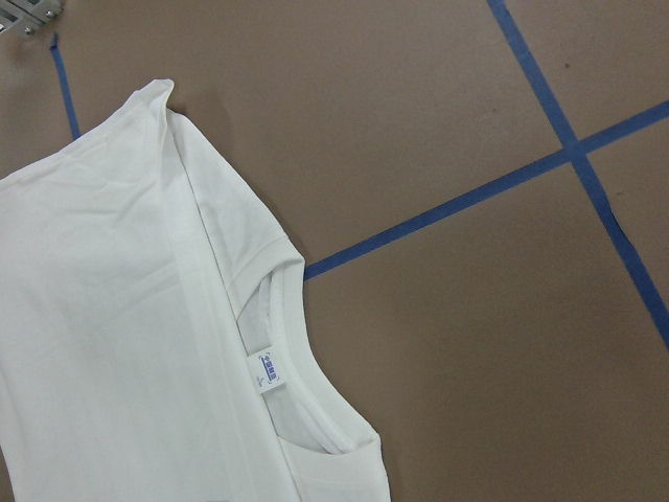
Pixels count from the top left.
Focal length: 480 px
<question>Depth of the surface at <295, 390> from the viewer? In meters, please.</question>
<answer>Around 0.363 m.</answer>
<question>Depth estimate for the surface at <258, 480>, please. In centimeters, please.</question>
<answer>It's 36.5 cm away.</answer>
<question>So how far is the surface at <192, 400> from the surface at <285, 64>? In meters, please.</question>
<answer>My estimate is 0.290 m.</answer>
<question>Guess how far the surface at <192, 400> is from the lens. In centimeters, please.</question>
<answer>Maybe 39.5 cm.</answer>
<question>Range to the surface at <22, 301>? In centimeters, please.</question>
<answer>The depth is 47.5 cm.</answer>
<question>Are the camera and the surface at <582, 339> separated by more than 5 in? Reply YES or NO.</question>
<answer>YES</answer>
